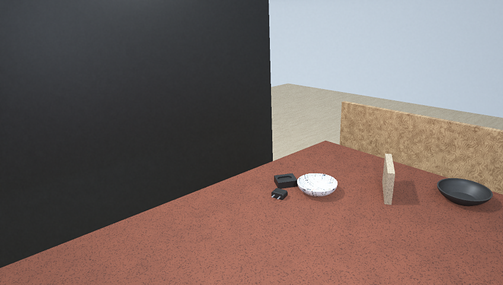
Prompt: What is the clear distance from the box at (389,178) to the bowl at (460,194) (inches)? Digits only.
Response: 4.7

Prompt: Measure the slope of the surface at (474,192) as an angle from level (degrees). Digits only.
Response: 41

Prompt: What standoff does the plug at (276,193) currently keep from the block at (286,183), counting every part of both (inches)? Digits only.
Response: 1.1

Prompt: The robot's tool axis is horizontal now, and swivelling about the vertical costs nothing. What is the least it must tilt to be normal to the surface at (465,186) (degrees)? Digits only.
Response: 43

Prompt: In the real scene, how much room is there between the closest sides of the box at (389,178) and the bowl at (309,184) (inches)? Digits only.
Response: 5.1

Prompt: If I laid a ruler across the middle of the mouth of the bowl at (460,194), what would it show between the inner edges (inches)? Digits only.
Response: 4.8

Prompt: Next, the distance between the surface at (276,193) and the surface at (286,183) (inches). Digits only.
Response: 2.8

